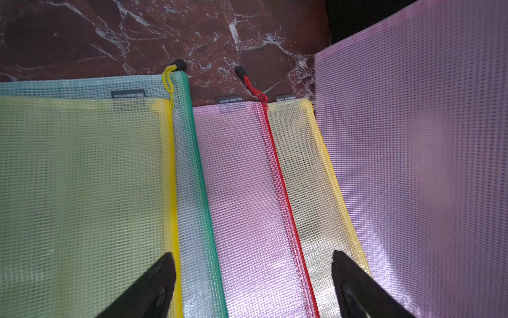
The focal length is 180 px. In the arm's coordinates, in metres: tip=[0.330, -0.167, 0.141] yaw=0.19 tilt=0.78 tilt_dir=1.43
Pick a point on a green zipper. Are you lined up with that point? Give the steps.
Green zipper: at (204, 192)
Where the gripper would land if lowered straight down: (221, 231)
Gap right in the picture ≈ -0.023 m
Gap up in the picture ≈ 0.041 m
Picture right, in the arm's axes = (cos(yaw), sin(yaw)) = (cos(0.19), sin(0.19)) = (0.982, 0.189)
Picture up, in the arm's axes = (-sin(yaw), cos(yaw)) = (-0.189, 0.982)
Move = gap right * picture right + gap up * picture up = -0.023 * (0.982, 0.189) + 0.041 * (-0.189, 0.982) = (-0.030, 0.036) m
Target = tip + move = (0.330, -0.167) + (-0.030, 0.036) = (0.300, -0.131) m
Distance to move = sqrt((-0.030)^2 + 0.036^2) = 0.047 m
Lined up (within 0.02 m)? 0.047 >= 0.02, so no
